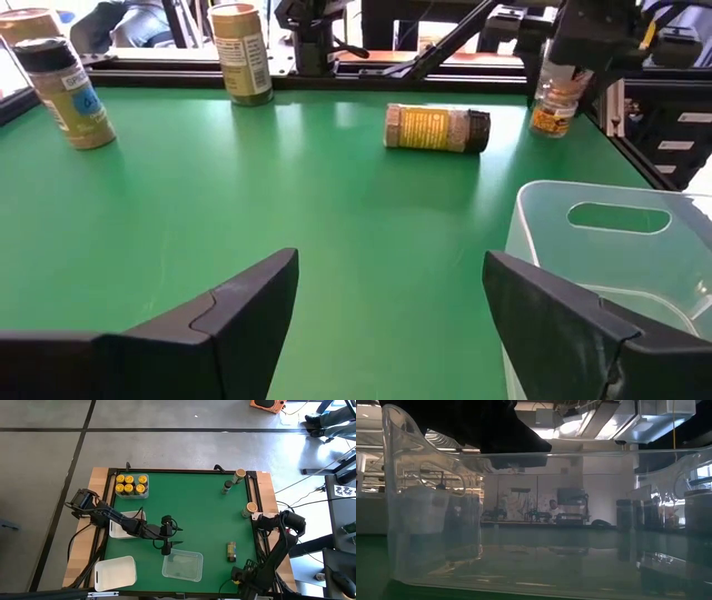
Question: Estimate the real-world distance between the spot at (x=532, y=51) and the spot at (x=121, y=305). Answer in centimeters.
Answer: about 41.8 centimeters

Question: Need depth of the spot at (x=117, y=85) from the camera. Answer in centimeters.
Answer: about 51.9 centimeters

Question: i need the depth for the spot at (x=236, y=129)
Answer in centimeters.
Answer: about 42.2 centimeters

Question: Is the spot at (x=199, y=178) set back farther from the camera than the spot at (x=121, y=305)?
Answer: yes

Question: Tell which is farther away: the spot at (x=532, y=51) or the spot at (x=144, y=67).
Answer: the spot at (x=144, y=67)

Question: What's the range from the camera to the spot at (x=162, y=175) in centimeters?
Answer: about 35.5 centimeters

